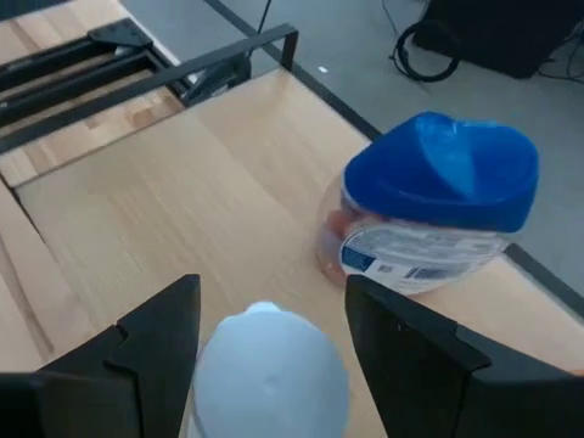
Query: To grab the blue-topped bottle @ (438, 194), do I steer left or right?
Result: right
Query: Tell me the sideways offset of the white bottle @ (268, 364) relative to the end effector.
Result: 0.4cm left
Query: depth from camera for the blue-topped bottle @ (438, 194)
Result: roughly 13.0cm
